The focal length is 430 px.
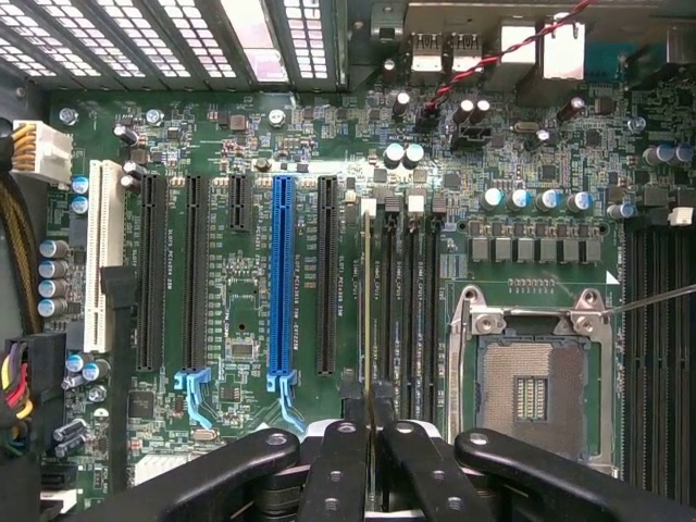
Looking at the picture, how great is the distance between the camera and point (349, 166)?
20.3 centimetres

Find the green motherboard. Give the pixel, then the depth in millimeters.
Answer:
(218, 140), 204 millimeters

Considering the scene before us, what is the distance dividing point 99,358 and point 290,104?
0.496 ft

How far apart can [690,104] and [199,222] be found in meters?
0.239

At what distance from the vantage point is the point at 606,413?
0.648 ft

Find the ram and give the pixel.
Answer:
[367, 314]

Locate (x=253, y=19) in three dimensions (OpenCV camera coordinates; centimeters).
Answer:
(-3.3, -8.7, 14.9)

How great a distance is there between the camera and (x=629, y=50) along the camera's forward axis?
7.58 inches

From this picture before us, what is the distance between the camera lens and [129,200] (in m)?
0.203

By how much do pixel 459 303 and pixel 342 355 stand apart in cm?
6.0

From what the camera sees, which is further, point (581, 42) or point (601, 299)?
point (601, 299)

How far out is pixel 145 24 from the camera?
151 millimetres

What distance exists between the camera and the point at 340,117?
8.01 inches

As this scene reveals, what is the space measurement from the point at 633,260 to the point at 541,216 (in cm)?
4.7

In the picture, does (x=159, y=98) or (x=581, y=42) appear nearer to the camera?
(x=581, y=42)

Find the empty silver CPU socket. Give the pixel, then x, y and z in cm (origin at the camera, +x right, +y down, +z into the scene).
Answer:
(534, 381), at (8.7, 5.3, 19.8)

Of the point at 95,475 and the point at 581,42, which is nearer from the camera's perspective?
the point at 581,42

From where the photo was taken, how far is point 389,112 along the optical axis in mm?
204

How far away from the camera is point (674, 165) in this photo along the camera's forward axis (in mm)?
202

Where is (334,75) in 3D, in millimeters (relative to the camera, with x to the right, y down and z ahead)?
(-6, -84, 189)
